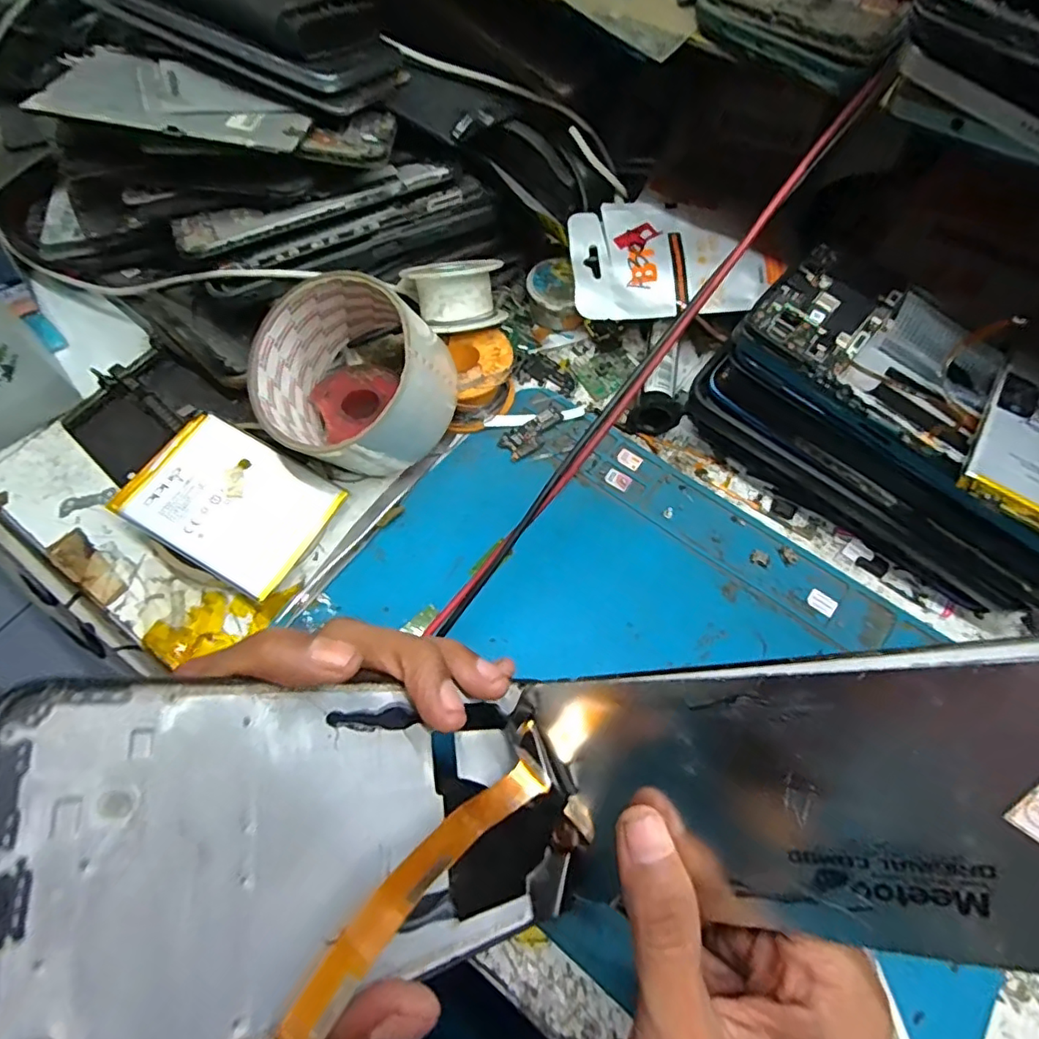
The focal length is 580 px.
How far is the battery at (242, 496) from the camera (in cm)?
27.0
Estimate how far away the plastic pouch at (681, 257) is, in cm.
31.2
